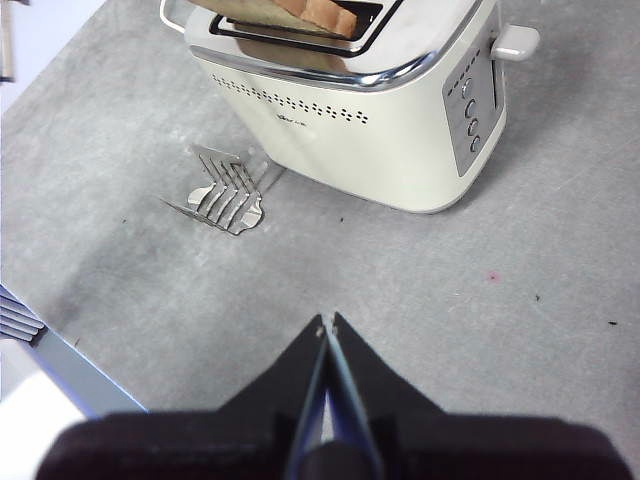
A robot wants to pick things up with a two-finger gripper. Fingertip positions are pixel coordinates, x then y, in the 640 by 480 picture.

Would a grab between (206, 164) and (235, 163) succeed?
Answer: No

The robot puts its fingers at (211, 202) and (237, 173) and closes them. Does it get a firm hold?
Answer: No

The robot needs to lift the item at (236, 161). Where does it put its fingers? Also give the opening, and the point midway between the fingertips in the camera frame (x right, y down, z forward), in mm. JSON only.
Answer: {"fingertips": [[195, 164], [252, 172]], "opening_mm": 90, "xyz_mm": [-126, -84, 539]}

